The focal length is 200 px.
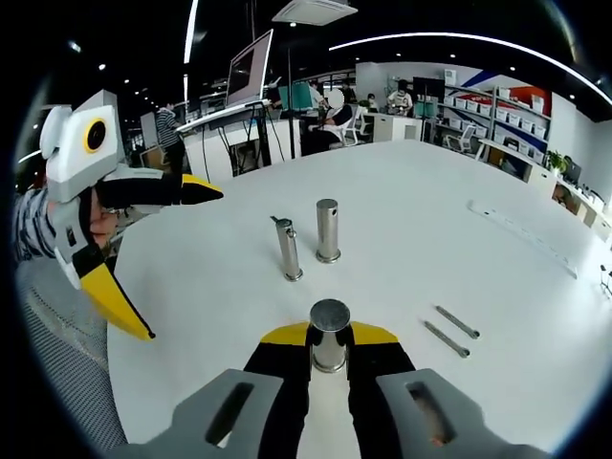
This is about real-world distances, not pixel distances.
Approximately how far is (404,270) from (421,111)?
4231mm

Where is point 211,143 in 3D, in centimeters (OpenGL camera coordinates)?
(-99.4, 83.7, -156.8)

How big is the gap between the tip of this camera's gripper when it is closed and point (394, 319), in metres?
0.065

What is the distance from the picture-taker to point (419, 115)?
3171 millimetres

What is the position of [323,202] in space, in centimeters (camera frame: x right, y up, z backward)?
(0.5, 2.8, -18.2)

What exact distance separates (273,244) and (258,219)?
0.216 ft

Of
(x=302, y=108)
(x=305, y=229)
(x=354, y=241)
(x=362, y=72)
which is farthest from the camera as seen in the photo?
(x=362, y=72)

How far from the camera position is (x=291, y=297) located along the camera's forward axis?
0.573 feet

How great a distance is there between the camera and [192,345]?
0.128 meters

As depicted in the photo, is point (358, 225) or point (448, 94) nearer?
point (358, 225)

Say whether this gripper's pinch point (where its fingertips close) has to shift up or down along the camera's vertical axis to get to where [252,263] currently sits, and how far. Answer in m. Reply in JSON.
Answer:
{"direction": "up", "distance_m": 0.029}

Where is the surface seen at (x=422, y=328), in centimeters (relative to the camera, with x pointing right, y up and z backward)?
(8.6, -7.9, -13.9)

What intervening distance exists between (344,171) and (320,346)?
0.394 m

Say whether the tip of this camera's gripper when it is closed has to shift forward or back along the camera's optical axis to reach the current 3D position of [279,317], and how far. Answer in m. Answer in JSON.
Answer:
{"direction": "forward", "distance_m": 0.032}

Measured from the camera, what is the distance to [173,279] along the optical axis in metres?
0.188

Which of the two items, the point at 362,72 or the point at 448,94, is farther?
the point at 362,72

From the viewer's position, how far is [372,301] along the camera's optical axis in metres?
0.167

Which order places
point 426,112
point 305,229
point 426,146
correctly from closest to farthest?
point 305,229 < point 426,146 < point 426,112

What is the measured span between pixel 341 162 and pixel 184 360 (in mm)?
511

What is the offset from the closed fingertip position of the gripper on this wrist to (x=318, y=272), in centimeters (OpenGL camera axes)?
(-0.4, 2.3, -7.4)

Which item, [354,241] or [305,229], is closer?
[354,241]

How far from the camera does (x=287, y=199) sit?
1.090 ft

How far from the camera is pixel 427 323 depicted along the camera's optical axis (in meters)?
0.142

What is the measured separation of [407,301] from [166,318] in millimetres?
233

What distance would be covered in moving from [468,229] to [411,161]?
0.347 metres

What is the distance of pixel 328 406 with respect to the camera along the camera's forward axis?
9.7 cm

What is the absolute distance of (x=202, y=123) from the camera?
0.378 metres
